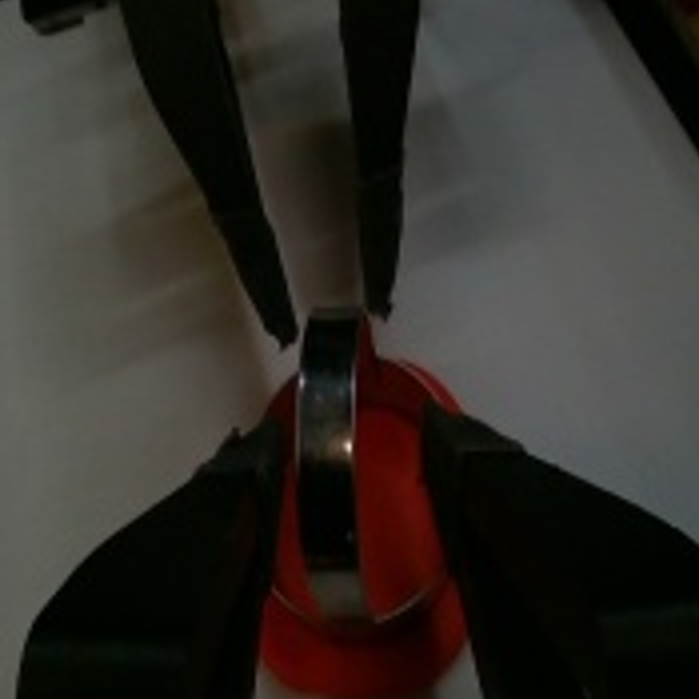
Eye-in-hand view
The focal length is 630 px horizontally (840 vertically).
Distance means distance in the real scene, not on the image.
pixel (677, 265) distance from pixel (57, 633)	19 cm.
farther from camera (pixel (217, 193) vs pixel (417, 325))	Pixel (417, 325).
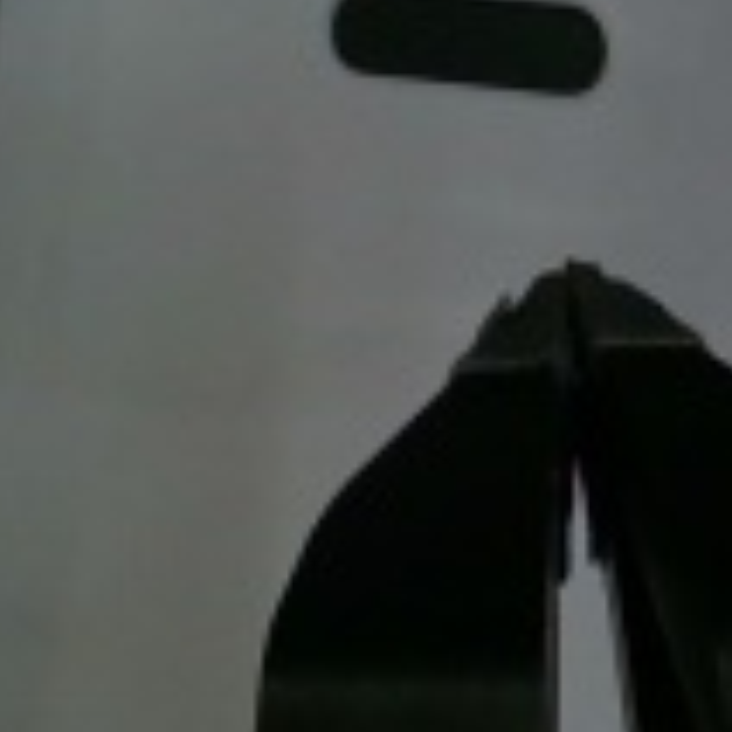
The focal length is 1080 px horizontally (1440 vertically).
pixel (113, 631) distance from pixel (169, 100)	11 cm.
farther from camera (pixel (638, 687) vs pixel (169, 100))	Pixel (169, 100).
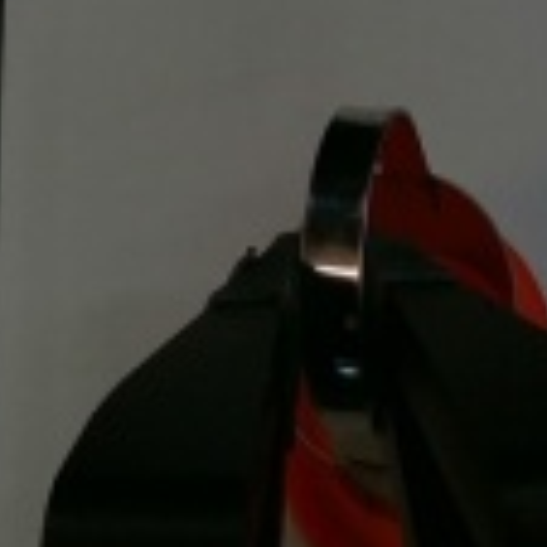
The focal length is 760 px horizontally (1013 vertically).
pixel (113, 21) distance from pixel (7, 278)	7 cm.
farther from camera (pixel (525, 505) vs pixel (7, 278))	Pixel (7, 278).
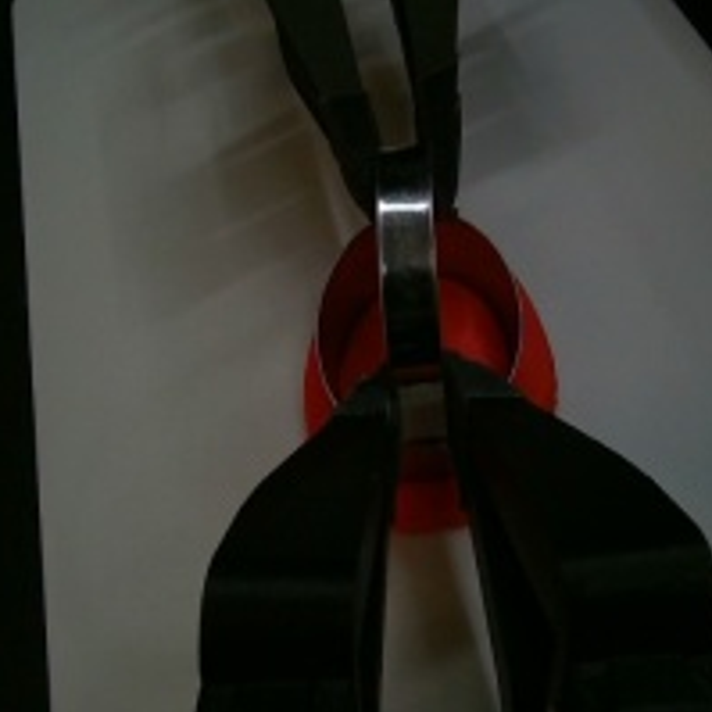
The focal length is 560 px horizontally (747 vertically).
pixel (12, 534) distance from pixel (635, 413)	19 cm.
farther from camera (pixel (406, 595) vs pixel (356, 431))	Pixel (406, 595).
